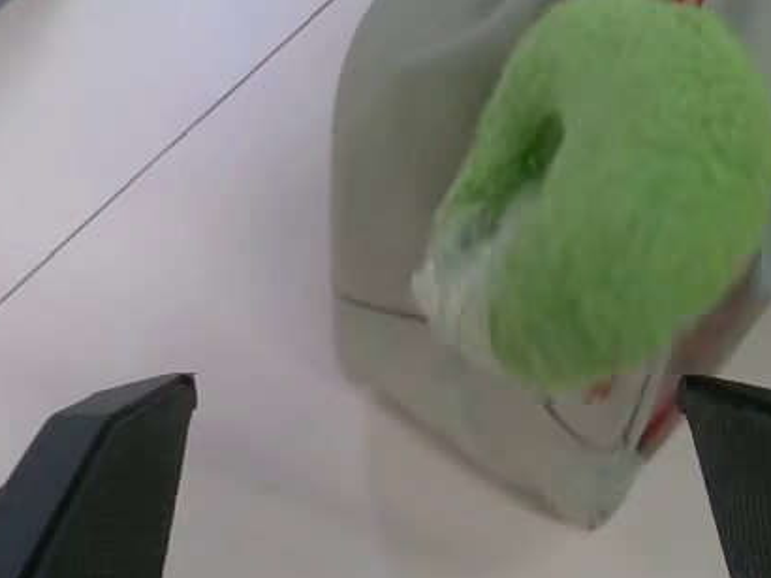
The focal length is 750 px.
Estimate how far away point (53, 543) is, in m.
0.062
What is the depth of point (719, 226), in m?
0.077
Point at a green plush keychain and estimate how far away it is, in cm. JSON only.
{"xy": [606, 211], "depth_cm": 7.5}
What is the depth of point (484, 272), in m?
0.079
